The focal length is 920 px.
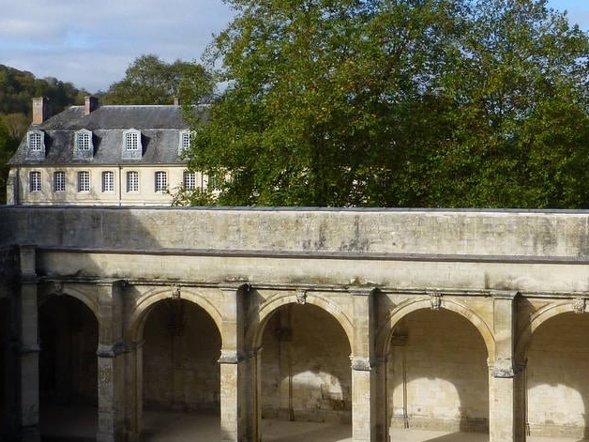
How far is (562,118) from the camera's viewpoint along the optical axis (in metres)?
25.2

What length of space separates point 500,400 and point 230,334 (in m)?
6.07

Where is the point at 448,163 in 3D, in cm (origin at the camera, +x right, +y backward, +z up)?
(431, -2550, 160)

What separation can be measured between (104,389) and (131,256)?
3140 millimetres

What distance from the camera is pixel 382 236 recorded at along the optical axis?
20.4 m

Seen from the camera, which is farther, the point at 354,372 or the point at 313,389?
the point at 313,389

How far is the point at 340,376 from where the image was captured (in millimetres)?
24742

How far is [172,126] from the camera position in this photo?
51299 millimetres

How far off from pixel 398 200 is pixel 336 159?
7.10 feet

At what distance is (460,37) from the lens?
89.8 feet

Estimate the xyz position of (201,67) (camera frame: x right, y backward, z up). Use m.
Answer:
(-3.08, -30.72, 5.13)

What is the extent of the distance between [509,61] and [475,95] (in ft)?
4.87

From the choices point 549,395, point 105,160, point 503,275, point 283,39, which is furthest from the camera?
point 105,160

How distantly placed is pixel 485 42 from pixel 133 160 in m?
28.2

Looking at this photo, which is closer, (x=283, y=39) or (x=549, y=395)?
(x=549, y=395)

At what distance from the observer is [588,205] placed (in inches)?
1038

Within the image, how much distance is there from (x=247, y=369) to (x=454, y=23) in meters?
12.6

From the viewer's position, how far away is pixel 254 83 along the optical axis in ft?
90.4

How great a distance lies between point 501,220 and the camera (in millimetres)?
19605

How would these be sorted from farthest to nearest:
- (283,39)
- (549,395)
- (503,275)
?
(283,39) > (549,395) > (503,275)

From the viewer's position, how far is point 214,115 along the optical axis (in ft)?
93.3

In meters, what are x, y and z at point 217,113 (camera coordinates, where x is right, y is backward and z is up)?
(-2.34, -28.32, 3.32)

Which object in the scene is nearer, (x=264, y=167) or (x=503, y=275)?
(x=503, y=275)
